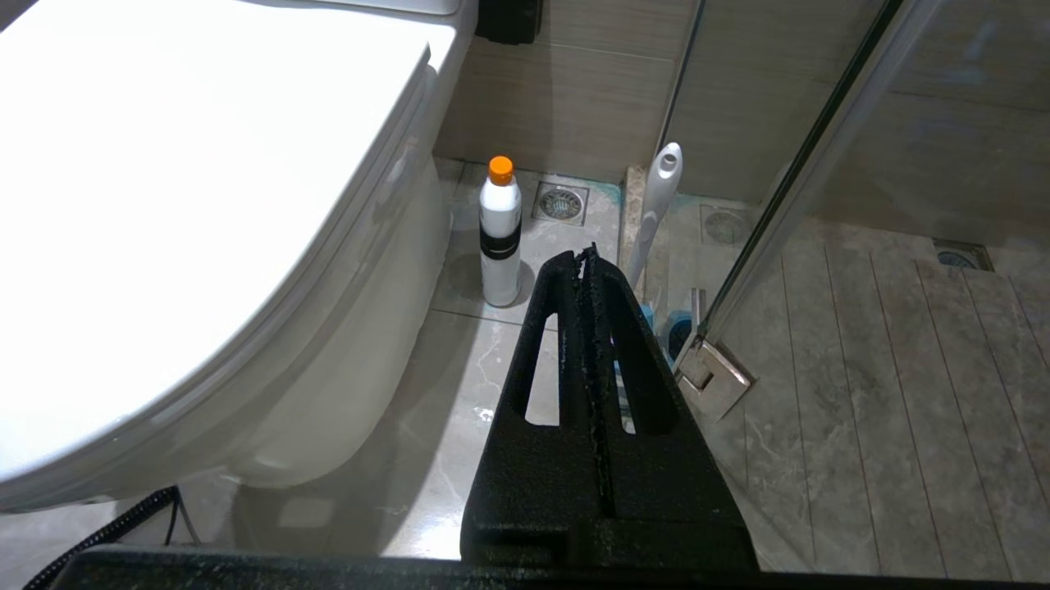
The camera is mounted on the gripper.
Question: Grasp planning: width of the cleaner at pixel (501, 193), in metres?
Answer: About 0.057 m across.

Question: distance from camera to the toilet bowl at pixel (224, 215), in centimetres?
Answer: It's roughly 39.4 cm from the lens.

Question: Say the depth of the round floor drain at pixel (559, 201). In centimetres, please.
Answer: It's 103.4 cm away.

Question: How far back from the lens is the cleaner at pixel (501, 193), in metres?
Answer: Estimated at 0.712 m.

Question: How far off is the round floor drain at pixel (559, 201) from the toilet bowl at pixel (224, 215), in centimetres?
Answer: 71.3 cm

